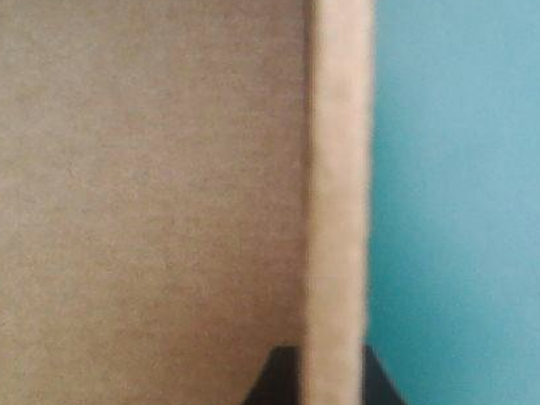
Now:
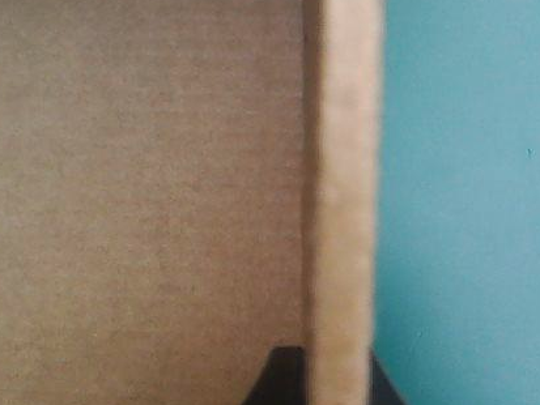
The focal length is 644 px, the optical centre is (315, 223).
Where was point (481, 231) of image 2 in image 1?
[513, 258]
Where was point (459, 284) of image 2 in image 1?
[474, 337]
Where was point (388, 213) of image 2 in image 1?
[373, 220]
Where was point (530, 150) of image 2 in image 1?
out of view
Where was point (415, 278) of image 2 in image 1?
[408, 324]
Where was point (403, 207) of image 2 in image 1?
[396, 212]
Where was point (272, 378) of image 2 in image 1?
on the gripper
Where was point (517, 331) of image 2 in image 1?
out of view
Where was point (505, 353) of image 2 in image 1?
out of view
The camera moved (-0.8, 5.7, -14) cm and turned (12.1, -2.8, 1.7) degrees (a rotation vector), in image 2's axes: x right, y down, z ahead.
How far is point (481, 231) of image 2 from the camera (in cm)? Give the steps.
Same point in image 1: (513, 258)
Lens distortion: small
With the camera's turn undone = (513, 258) rotated by (-12.1, 2.8, -1.7) degrees = (559, 393)
Disparity in y = 393 - 231 = 162 px
Pixels from centre = 393 - 223 = 170 px
Depth = (focal length × move down - pixels from centre × move ahead) / disparity = (644 × 5.7 - 170 × (-14)) / 162 = (3670.8 - (-2380)) / 162 = 6050.8 / 162 = 37.4 cm
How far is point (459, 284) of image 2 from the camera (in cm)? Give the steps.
Same point in image 1: (474, 337)
Lens distortion: small
With the camera's turn undone = (474, 337) rotated by (-12.1, 2.8, -1.7) degrees = (525, 482)
Disparity in y = 482 - 284 = 198 px
Pixels from centre = 482 - 223 = 259 px
Depth = (focal length × move down - pixels from centre × move ahead) / disparity = (644 × 5.7 - 259 × (-14)) / 198 = (3670.8 - (-3626)) / 198 = 7296.8 / 198 = 36.9 cm
